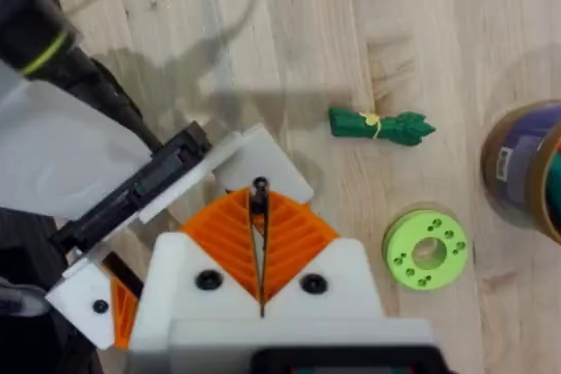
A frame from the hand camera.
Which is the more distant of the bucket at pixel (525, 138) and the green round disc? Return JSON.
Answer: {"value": "green round disc"}
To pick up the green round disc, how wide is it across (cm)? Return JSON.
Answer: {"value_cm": 8.9}
